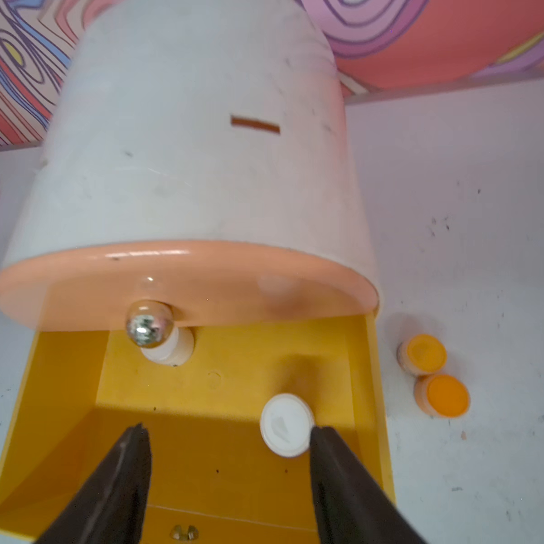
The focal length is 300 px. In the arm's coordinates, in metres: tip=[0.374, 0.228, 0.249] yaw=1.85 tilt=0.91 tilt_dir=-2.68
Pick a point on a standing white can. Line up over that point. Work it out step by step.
Standing white can: pixel (287, 426)
Going straight down, the gripper lands at: (277, 432)
Offset right in the picture ≈ 0.007 m
Offset up in the picture ≈ 0.003 m
Picture right, in the arm's axes = (cos(yaw), sin(yaw)) = (cos(1.85), sin(1.85)) = (-0.276, 0.961)
Picture up, in the arm's axes = (-sin(yaw), cos(yaw)) = (-0.961, -0.276)
Move = offset right × picture right + offset up × picture up = 0.007 × (-0.276, 0.961) + 0.003 × (-0.961, -0.276) = (-0.005, 0.006) m
Target = tip + move = (0.374, 0.228) + (-0.005, 0.006) = (0.369, 0.234) m
Length of the move = √((-0.005)² + 0.006²) = 0.008 m
Lined up before the move (within 0.02 m)? 0.008 < 0.02, so yes
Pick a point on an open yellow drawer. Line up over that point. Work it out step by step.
Open yellow drawer: pixel (377, 400)
Going straight down, the gripper lands at: (277, 432)
Offset right in the picture ≈ 0.056 m
Offset up in the picture ≈ 0.015 m
Picture right, in the arm's axes = (cos(yaw), sin(yaw)) = (cos(1.85), sin(1.85)) = (-0.276, 0.961)
Picture up, in the arm's axes = (-sin(yaw), cos(yaw)) = (-0.961, -0.276)
Move = offset right × picture right + offset up × picture up = 0.056 × (-0.276, 0.961) + 0.015 × (-0.961, -0.276) = (-0.030, 0.050) m
Target = tip + move = (0.374, 0.228) + (-0.030, 0.050) = (0.344, 0.278) m
Length of the move = √((-0.030)² + 0.050²) = 0.058 m
Lined up before the move (within 0.02 m)? 0.058 ≥ 0.02, so no
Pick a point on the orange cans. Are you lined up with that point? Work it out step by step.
Orange cans: pixel (442, 395)
Going straight down, the gripper lands at: (277, 432)
Offset right in the picture ≈ 0.131 m
Offset up in the picture ≈ 0.025 m
Picture right, in the arm's axes = (cos(yaw), sin(yaw)) = (cos(1.85), sin(1.85)) = (-0.276, 0.961)
Picture up, in the arm's axes = (-sin(yaw), cos(yaw)) = (-0.961, -0.276)
Move = offset right × picture right + offset up × picture up = 0.131 × (-0.276, 0.961) + 0.025 × (-0.961, -0.276) = (-0.060, 0.119) m
Target = tip + move = (0.374, 0.228) + (-0.060, 0.119) = (0.314, 0.347) m
Length of the move = √((-0.060)² + 0.119²) = 0.133 m
Lined up (within 0.02 m)? 0.133 ≥ 0.02, so no
